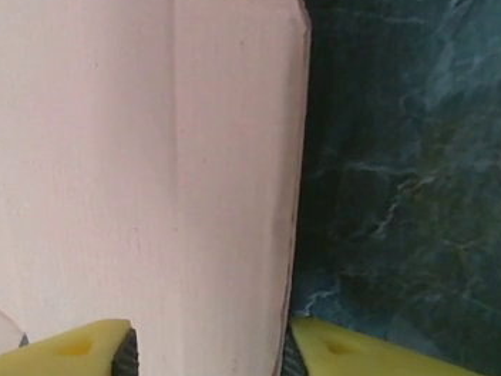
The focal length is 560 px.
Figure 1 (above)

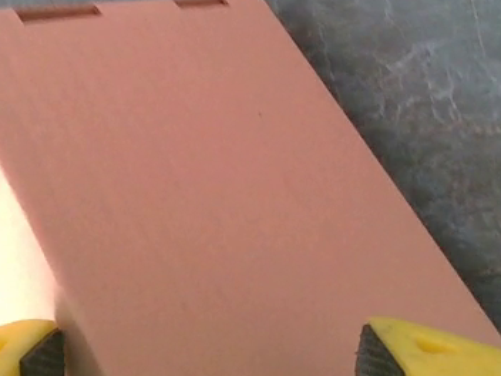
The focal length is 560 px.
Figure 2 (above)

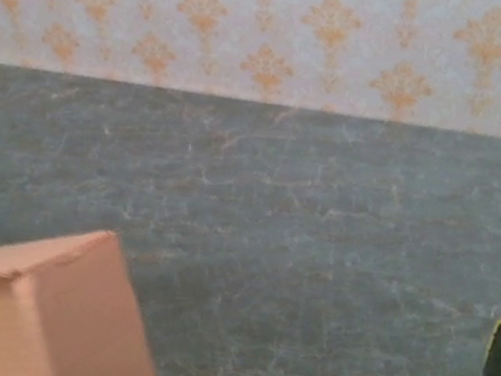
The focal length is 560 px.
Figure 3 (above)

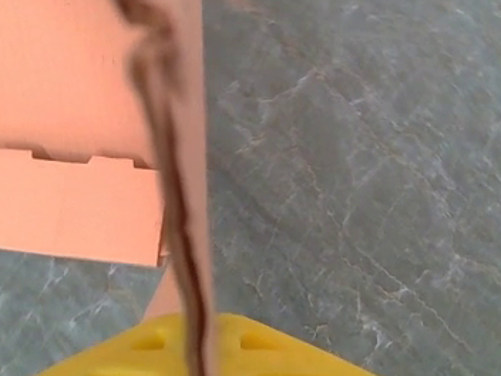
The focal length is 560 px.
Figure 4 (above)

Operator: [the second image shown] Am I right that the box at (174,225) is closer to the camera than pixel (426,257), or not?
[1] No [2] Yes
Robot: [2]
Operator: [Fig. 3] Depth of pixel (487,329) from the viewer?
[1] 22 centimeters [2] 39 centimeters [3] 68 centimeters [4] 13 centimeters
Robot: [2]
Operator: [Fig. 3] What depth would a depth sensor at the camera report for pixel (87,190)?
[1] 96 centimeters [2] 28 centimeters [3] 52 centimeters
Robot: [3]
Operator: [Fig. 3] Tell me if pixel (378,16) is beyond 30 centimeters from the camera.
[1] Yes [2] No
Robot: [1]
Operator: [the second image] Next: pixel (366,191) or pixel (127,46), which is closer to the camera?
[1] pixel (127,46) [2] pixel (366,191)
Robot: [1]
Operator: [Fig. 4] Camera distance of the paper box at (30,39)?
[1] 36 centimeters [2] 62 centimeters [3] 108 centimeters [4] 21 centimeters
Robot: [4]
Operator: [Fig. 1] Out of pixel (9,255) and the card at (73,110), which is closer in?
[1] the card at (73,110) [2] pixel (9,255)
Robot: [1]
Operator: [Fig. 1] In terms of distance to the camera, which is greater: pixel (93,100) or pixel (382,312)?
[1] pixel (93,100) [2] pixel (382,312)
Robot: [1]
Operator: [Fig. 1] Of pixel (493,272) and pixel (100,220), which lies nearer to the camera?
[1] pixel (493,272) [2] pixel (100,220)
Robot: [1]
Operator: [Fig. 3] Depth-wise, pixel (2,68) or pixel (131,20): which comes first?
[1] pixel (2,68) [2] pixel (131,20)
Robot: [2]
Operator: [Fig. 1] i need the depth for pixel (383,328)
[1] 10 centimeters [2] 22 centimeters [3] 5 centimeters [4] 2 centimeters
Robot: [1]
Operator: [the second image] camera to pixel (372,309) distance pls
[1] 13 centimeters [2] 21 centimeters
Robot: [1]
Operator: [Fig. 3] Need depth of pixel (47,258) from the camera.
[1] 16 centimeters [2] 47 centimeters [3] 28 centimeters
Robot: [1]
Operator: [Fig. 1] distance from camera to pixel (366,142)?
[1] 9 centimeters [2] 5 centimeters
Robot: [1]
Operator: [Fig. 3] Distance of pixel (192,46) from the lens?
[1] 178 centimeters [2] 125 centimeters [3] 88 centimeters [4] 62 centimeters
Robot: [4]
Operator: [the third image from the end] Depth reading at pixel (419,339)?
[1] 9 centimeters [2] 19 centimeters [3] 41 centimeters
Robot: [1]
